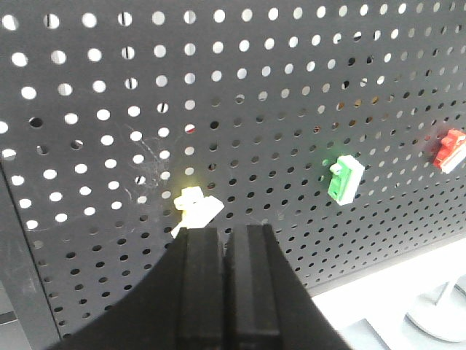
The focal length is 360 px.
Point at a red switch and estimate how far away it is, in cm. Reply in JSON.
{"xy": [451, 149], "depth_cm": 32.0}
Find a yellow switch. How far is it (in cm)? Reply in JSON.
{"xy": [197, 206], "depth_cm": 24.1}
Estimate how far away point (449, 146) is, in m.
0.32
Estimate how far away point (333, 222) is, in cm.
33.8
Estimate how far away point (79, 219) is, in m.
0.23
